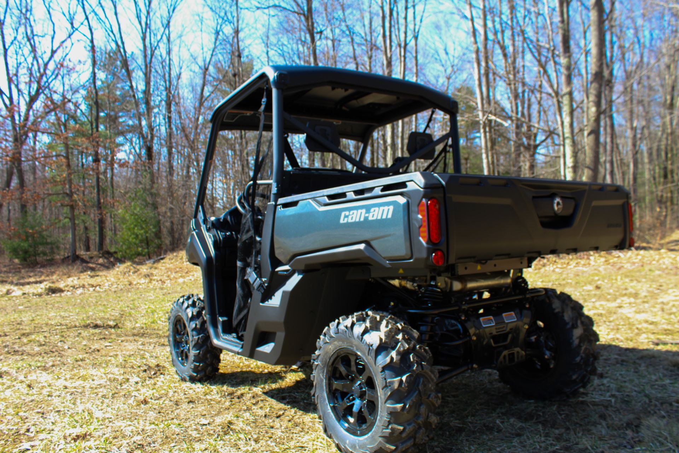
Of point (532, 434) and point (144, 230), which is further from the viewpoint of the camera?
point (144, 230)

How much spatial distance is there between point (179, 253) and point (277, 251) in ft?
54.2

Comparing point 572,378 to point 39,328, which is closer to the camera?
point 572,378

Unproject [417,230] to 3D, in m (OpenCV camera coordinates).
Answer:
(0.36, 0.02, 2.38)

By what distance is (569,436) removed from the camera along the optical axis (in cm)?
309

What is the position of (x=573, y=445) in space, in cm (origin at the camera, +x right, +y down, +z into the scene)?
(136, 127, 297)

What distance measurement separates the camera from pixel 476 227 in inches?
98.8

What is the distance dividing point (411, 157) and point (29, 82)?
24924 millimetres

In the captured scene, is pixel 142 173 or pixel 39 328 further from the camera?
pixel 142 173

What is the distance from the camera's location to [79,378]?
4.36 meters

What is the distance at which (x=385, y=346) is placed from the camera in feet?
8.50

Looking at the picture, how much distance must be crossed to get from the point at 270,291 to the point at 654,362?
3517 millimetres

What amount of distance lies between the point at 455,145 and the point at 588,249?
1388mm

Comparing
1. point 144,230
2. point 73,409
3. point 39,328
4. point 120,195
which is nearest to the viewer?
point 73,409

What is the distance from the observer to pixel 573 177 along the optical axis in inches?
450

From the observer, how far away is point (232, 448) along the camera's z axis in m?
3.00

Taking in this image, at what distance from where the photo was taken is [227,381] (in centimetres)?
441

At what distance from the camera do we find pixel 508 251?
105 inches

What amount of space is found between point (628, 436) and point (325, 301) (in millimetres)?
1995

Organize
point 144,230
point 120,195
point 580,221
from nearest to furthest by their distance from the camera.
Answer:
point 580,221 < point 144,230 < point 120,195

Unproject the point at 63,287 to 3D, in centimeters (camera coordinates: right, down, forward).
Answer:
(-691, 153, 1280)

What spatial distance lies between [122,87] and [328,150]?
3020 centimetres

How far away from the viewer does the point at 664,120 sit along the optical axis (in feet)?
88.2
